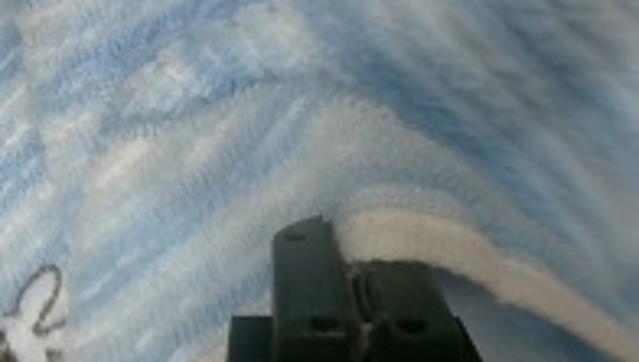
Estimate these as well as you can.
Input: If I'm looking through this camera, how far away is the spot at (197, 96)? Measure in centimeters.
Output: 14.3 centimeters
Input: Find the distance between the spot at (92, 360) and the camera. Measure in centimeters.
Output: 13.5 centimeters
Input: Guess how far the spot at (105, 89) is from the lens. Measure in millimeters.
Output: 142 millimeters
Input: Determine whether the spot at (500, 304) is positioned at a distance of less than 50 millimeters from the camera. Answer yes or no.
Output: No
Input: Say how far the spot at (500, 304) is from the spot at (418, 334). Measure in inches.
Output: 2.2 inches
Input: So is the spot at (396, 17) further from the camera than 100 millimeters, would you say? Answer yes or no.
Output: Yes
